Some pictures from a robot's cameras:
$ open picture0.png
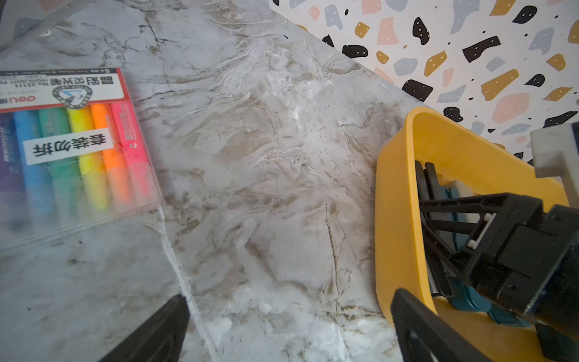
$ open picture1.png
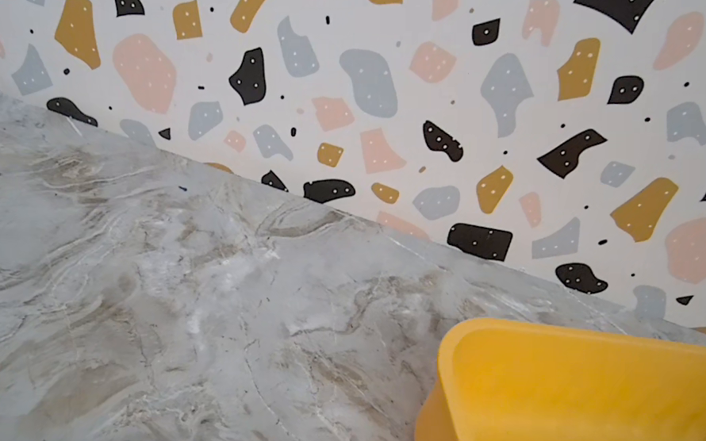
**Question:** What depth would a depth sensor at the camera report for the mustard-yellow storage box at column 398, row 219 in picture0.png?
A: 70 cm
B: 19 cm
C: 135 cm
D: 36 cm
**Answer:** B

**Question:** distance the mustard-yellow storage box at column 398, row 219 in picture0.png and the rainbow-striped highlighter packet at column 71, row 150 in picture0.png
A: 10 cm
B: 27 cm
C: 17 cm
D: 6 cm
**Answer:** B

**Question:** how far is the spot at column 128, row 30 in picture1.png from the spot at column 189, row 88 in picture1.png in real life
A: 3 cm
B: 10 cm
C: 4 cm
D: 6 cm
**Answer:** D

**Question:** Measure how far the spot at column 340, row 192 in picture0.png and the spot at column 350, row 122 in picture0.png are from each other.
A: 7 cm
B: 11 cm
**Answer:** B

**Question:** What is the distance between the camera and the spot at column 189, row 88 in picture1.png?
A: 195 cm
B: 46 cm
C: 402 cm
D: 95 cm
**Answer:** B

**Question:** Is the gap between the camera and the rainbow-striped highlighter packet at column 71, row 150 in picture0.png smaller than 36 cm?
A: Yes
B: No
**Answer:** A

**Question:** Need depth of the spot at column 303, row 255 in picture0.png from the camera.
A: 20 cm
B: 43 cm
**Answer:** A

